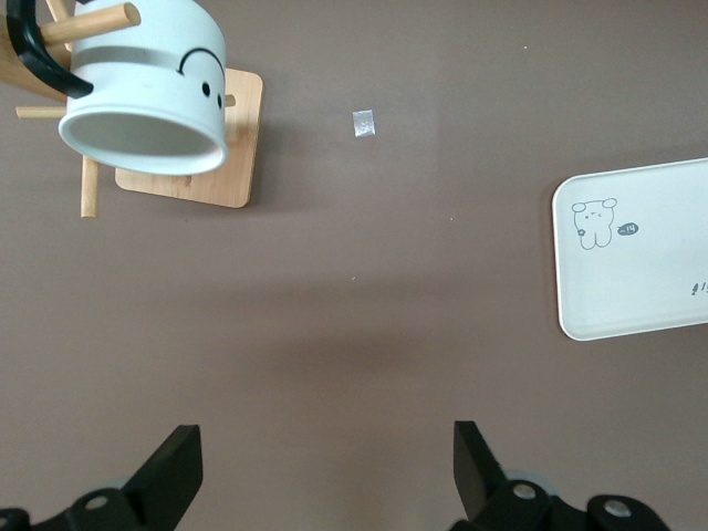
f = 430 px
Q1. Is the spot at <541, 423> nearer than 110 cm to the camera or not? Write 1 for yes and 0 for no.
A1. 1

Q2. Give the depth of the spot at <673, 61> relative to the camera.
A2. 52.6 cm

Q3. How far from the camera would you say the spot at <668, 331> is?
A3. 58.4 cm

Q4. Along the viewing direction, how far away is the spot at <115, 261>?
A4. 53.9 cm

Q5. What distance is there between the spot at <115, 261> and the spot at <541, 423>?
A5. 61.1 cm

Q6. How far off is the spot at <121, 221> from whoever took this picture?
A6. 53.1 cm

